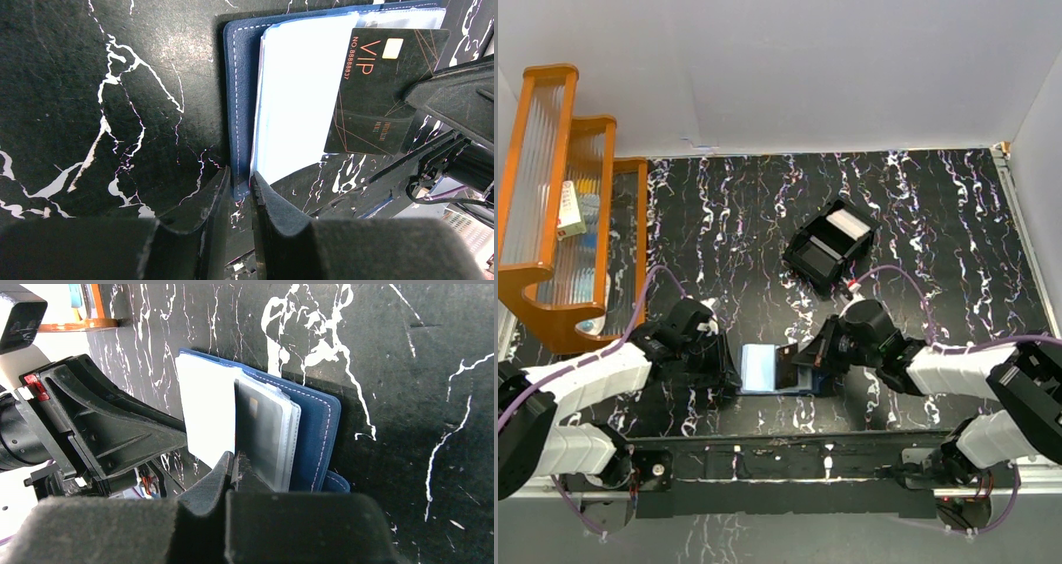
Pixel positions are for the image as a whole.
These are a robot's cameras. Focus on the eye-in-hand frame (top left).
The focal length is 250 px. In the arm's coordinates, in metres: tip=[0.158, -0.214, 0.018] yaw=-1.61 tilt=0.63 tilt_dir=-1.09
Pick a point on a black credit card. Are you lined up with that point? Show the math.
Black credit card: at (385, 88)
Spot straight below the gripper: (238, 172)
Offset right in the picture ≈ 0.088 m
Offset up in the picture ≈ 0.043 m
Picture right, in the arm's axes = (cos(yaw), sin(yaw)) = (cos(-1.61), sin(-1.61)) = (-0.039, -0.999)
Picture up, in the arm's axes = (-sin(yaw), cos(yaw)) = (0.999, -0.039)
Move = offset right · picture right + offset up · picture up = 0.088 · (-0.039, -0.999) + 0.043 · (0.999, -0.039) = (0.040, -0.090) m
Goal = tip + move = (0.158, -0.214) + (0.040, -0.090) = (0.198, -0.304) m
Distance to move = √(0.040² + (-0.090)²) = 0.098 m
Lined up (within 0.02 m)? 0.098 ≥ 0.02, so no
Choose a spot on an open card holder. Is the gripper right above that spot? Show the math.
Open card holder: at (242, 88)
Spot straight below the gripper: (238, 172)
Offset right in the picture ≈ 0.001 m
Offset up in the picture ≈ 0.053 m
Picture right, in the arm's axes = (cos(yaw), sin(yaw)) = (cos(-1.61), sin(-1.61)) = (-0.039, -0.999)
Picture up, in the arm's axes = (-sin(yaw), cos(yaw)) = (0.999, -0.039)
Move = offset right · picture right + offset up · picture up = 0.001 · (-0.039, -0.999) + 0.053 · (0.999, -0.039) = (0.053, -0.003) m
Goal = tip + move = (0.158, -0.214) + (0.053, -0.003) = (0.211, -0.217) m
Distance to move = √(0.053² + (-0.003)²) = 0.053 m
Lined up (within 0.02 m)? 0.053 ≥ 0.02, so no
